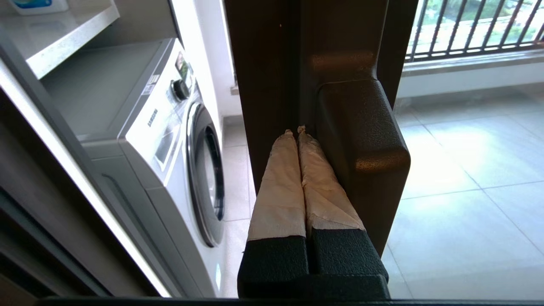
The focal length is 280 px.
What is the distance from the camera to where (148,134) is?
589 millimetres

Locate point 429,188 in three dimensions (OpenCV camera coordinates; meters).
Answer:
(0.803, 0.161, 1.413)

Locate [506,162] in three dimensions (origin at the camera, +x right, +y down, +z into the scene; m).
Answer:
(1.266, 0.030, 1.487)

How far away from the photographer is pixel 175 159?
2.214 feet

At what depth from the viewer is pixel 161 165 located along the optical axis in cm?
60.4

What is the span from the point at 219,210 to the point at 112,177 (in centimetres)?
50.0

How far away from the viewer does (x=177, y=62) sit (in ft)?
2.858

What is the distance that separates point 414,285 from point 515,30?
203.8 centimetres

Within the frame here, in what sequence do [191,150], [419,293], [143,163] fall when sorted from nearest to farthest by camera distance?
[143,163] < [191,150] < [419,293]

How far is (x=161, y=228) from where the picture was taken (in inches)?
26.42

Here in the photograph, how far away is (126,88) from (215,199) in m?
0.501

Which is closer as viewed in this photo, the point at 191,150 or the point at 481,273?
the point at 191,150

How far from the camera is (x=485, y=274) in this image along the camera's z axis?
3.663ft

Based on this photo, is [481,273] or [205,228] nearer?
[205,228]

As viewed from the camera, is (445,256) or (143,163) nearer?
(143,163)

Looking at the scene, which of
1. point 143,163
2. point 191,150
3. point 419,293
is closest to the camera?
point 143,163

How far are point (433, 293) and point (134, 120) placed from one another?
1.217 metres

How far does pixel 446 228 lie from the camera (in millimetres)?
1261

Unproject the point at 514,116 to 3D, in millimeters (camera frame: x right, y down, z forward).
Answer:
(1533, -256, 1744)

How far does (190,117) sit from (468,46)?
216.4cm

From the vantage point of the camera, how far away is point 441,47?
1977mm

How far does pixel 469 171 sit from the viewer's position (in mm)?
1467

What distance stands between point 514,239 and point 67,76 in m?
1.777
